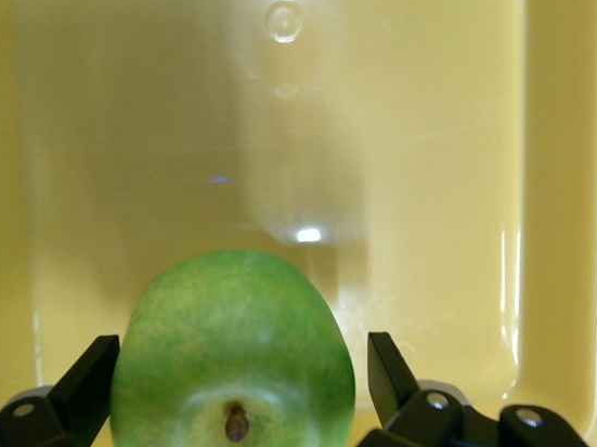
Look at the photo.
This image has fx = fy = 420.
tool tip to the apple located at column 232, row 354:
5 cm
